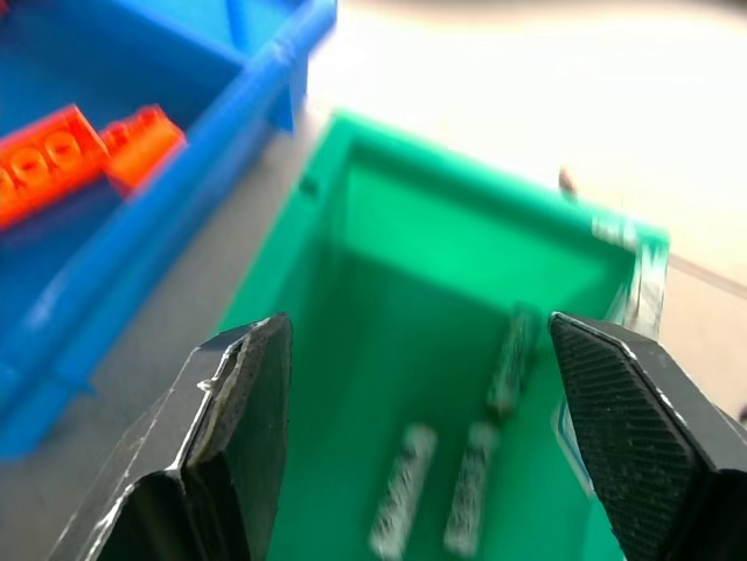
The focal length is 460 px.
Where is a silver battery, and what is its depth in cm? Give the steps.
Position in the image: (509, 373)
Edge pixels: (498, 413), (528, 305)
Size in pixels = sqrt((528 - 498)^2 + (413 - 305)^2) = 112 px
Physical size: about 5.0 cm
Depth = focal length * physical size / size in pixels = 460 * 5.0 / 112 = 20.5 cm
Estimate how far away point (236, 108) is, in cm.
17.3
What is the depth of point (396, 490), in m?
0.179
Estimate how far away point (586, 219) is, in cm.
15.8
